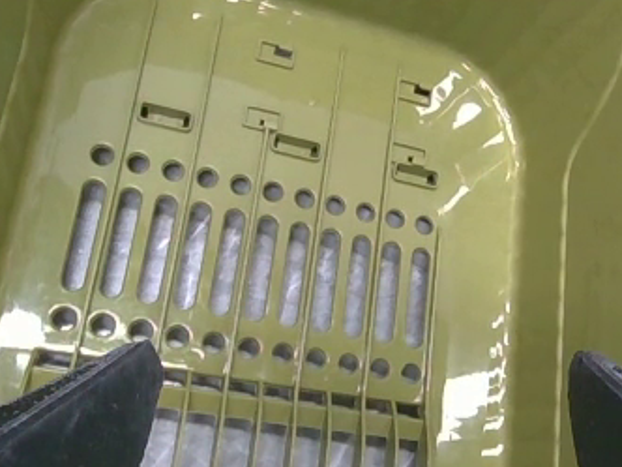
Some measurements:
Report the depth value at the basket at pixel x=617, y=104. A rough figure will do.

33 centimeters

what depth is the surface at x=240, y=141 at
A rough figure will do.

37 centimeters

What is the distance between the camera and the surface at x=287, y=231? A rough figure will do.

36 centimeters

